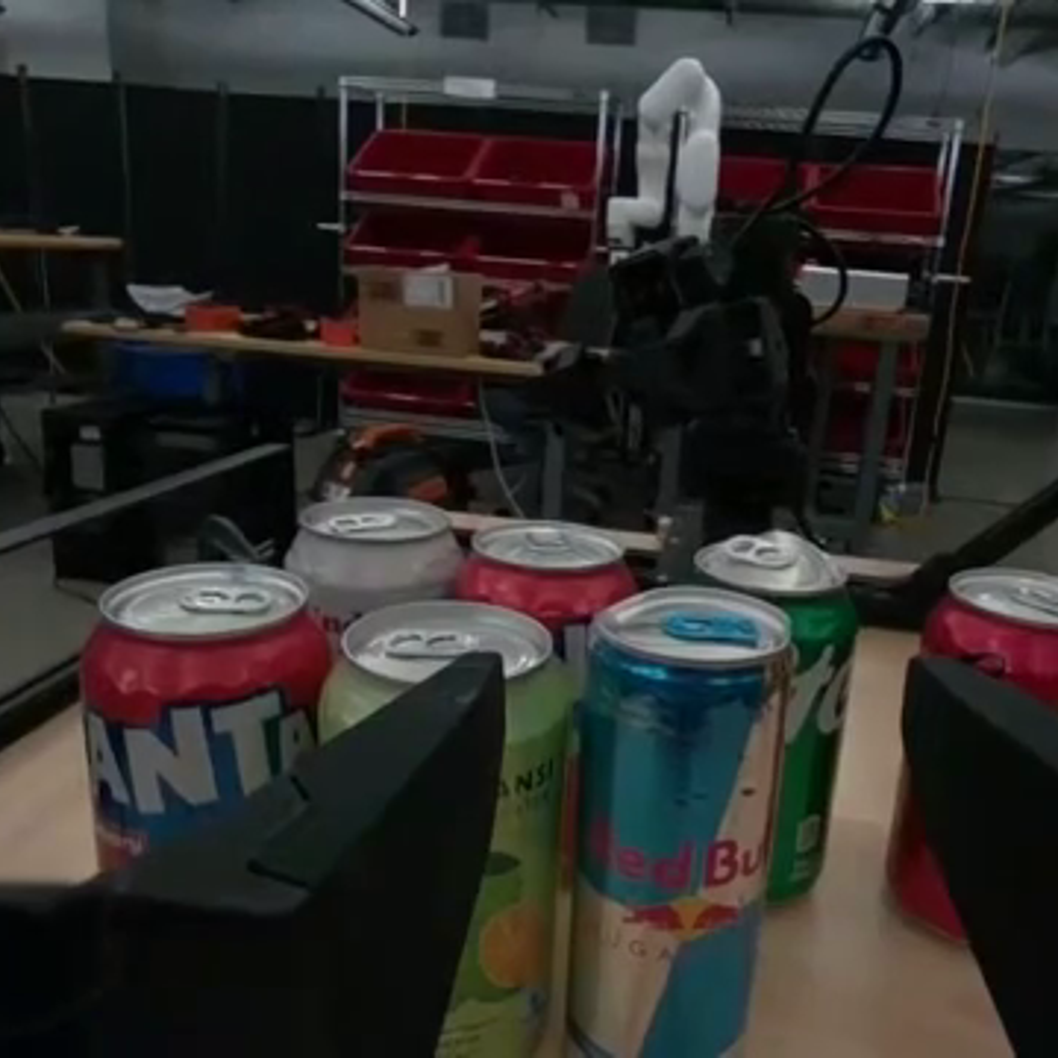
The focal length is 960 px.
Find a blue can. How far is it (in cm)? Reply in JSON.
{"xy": [689, 656], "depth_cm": 22.6}
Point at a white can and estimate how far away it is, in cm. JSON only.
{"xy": [374, 553], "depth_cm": 32.9}
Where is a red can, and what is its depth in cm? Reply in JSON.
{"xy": [204, 662], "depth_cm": 24.5}
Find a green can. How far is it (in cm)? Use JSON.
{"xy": [401, 642], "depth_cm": 25.0}
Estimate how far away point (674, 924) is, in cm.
24.2
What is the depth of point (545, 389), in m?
0.601
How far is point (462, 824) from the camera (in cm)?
8.6
